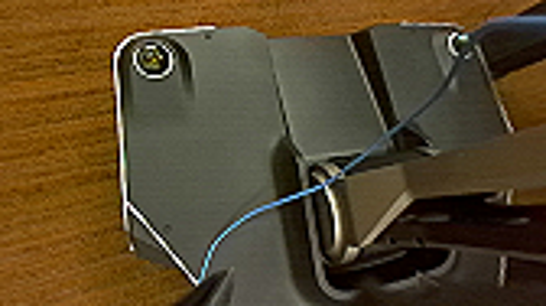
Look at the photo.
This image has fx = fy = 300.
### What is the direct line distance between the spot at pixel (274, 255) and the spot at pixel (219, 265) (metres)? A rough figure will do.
0.07

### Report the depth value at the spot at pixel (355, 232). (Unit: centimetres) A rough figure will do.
32

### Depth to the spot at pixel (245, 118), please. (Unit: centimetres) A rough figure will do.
43

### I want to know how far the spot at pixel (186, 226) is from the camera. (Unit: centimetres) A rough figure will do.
38

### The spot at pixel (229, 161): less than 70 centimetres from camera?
Yes.

